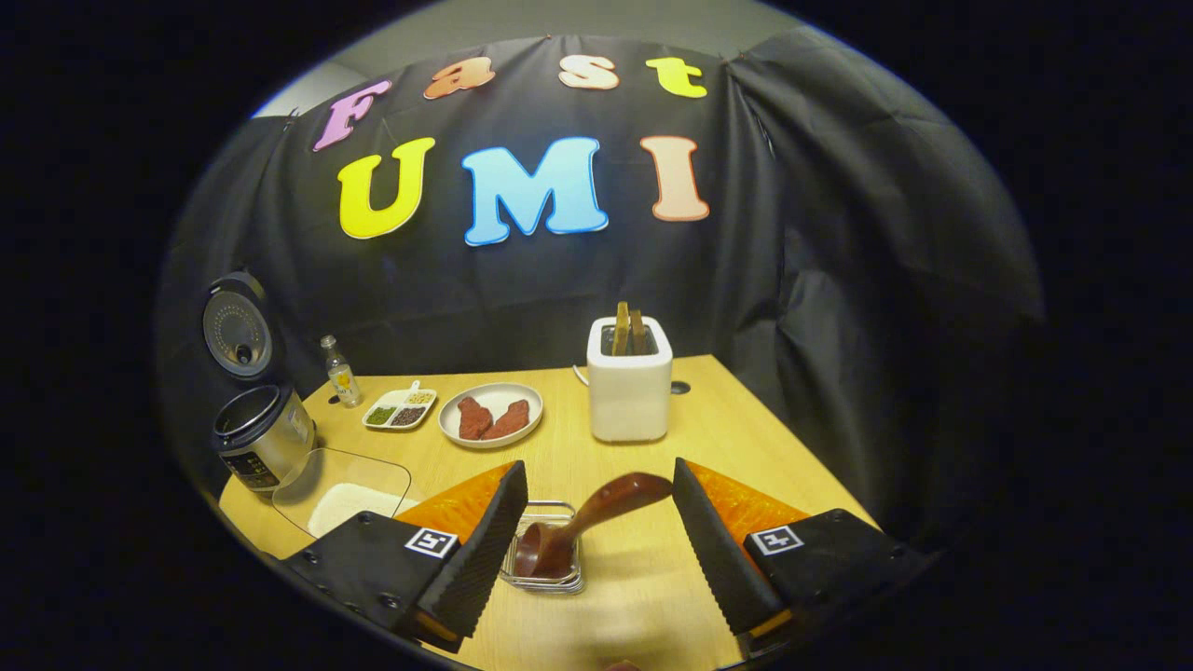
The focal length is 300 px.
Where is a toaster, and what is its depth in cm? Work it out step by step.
Pixel: (629, 386)
Opposite edges: (588, 379), (670, 379)
Size in pixels = 670 - 588 = 82 px
True size ≈ 11.1 cm
Distance = focal length * true size / size in pixels = 300 * 11.1 / 82 = 40.6 cm
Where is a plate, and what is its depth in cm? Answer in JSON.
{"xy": [491, 415], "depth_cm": 51.4}
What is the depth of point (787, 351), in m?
0.716
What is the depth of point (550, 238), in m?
0.688
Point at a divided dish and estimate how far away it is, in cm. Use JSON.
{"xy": [401, 410], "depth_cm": 51.8}
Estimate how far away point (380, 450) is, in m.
0.397
